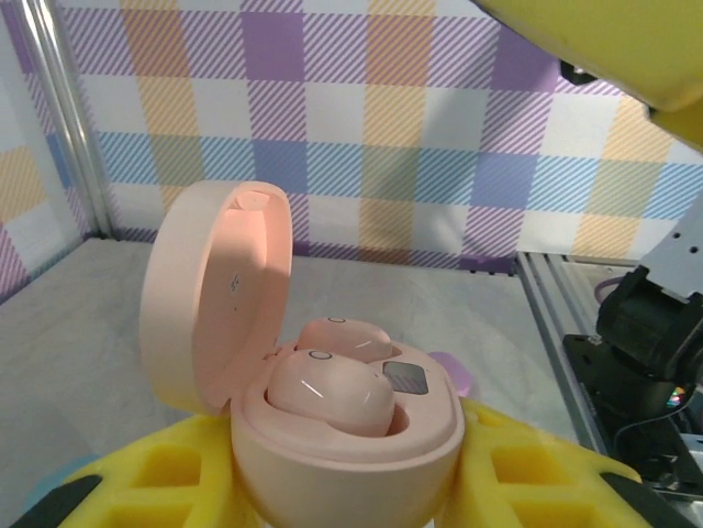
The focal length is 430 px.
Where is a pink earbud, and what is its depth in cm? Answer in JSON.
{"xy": [335, 389], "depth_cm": 6.1}
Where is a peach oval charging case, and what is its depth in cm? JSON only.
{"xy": [201, 239], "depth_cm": 5.7}
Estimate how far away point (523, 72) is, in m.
0.585
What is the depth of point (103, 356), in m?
0.494
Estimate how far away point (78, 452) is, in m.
0.390
